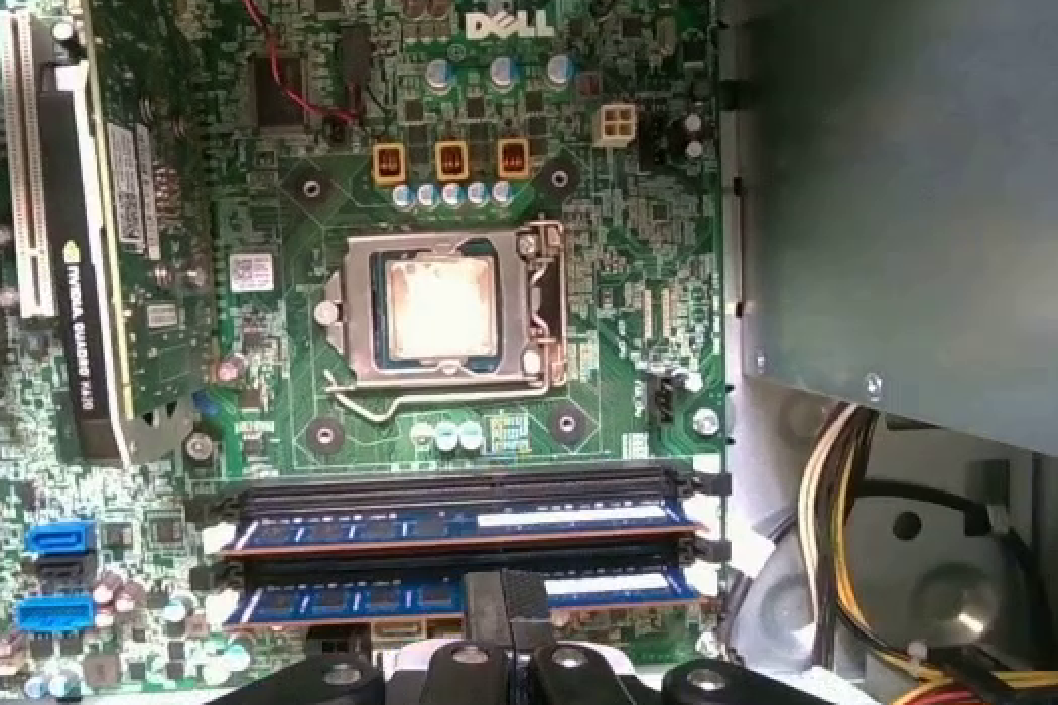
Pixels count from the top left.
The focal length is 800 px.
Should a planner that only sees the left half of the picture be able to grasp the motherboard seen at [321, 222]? yes
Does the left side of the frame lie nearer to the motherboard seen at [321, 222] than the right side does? yes
